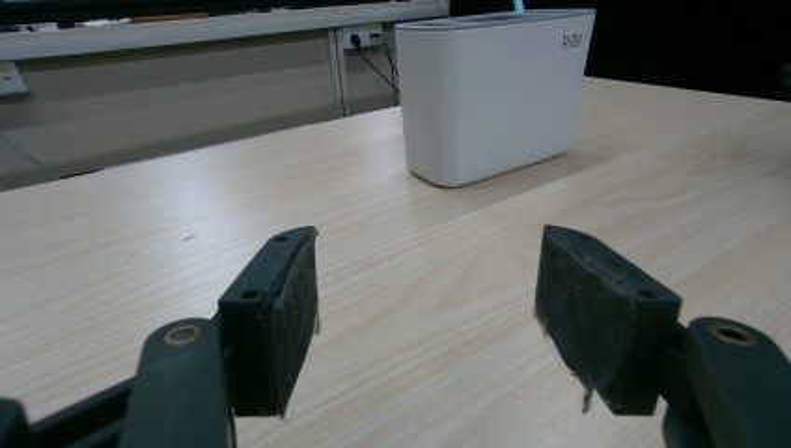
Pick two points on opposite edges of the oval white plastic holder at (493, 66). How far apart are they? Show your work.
Real span ≈ 14.5 cm
Edge pixels: (401, 106), (581, 90)
Span in the image = √((581 - 401)² + (106 - 90)²) = 181 px
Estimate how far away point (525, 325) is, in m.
0.18
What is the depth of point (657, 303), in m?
0.07
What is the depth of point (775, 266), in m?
0.21
